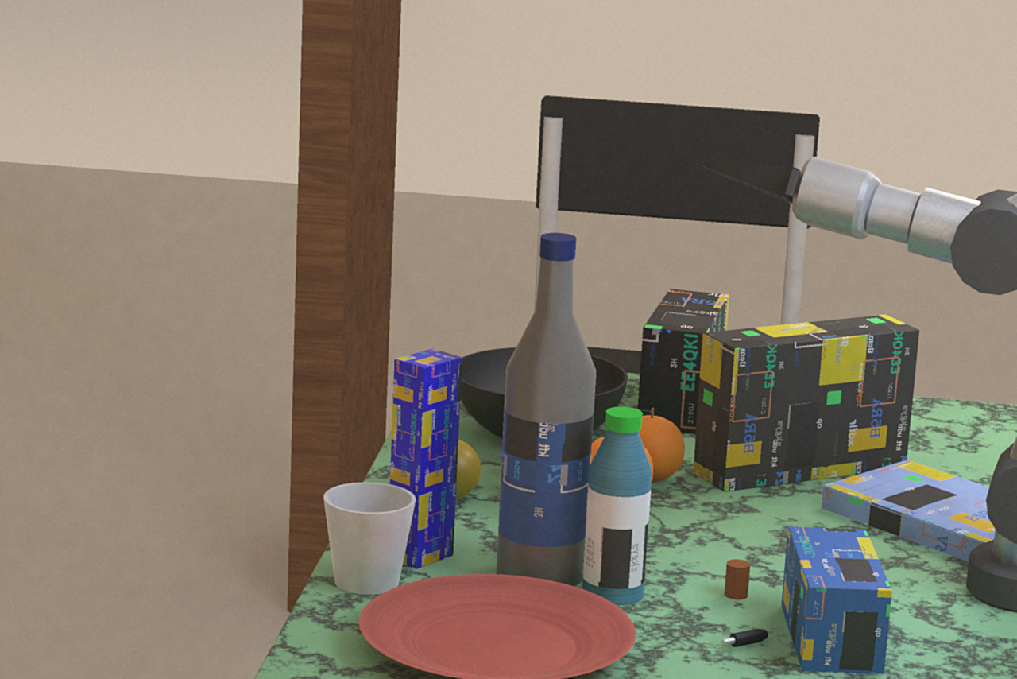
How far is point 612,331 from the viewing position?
18.669 feet

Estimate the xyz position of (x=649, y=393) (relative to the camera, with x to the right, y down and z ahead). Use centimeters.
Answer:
(14.4, 5.5, 257.1)

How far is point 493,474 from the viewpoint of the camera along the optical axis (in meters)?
2.42

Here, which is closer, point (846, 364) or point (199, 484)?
point (846, 364)

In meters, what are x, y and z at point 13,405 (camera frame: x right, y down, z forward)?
(-0.979, 0.131, 4.963)

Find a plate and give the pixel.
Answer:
(496, 627)

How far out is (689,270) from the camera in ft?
20.52

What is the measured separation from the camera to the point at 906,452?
2.50 m

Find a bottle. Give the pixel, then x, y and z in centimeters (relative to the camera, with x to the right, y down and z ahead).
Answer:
[547, 432], at (3.3, 7.7, 210.0)

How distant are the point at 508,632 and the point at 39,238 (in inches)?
173.26

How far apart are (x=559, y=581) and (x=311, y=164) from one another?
176.6 cm

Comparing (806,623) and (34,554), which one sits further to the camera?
(34,554)

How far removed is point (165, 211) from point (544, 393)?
461.2 cm

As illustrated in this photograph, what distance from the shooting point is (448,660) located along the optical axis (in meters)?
1.98

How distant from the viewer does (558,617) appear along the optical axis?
2065mm

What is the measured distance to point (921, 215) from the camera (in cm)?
208.2

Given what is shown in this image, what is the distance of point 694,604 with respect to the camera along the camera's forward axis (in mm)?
2127

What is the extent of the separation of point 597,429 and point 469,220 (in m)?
4.11

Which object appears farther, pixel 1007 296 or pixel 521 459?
pixel 1007 296
